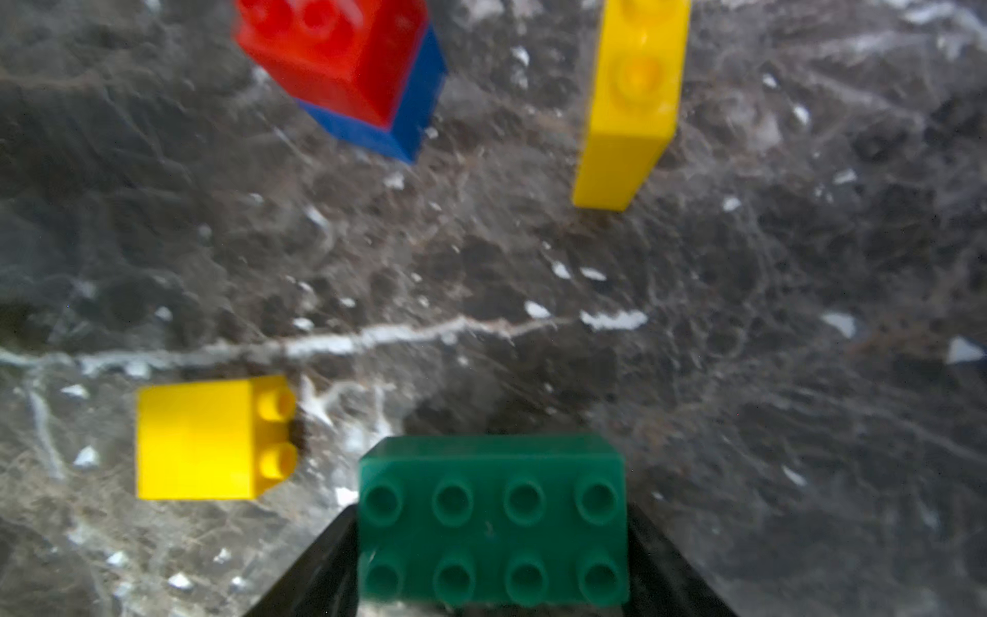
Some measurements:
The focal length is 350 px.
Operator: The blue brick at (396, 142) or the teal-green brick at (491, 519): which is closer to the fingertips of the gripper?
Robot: teal-green brick
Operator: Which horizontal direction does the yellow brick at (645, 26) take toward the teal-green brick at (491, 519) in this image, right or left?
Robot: left
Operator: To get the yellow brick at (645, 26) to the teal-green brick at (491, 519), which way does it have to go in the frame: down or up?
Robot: down
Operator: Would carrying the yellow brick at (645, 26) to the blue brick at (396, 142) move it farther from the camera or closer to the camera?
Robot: farther
